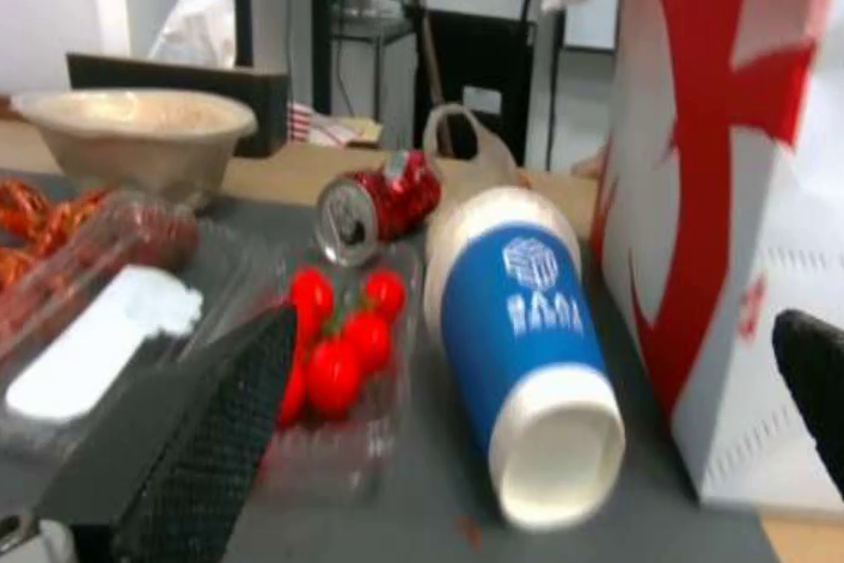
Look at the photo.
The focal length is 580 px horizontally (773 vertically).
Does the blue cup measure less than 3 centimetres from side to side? No.
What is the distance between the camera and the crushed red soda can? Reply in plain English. The crushed red soda can sits 45.6 centimetres from the camera.
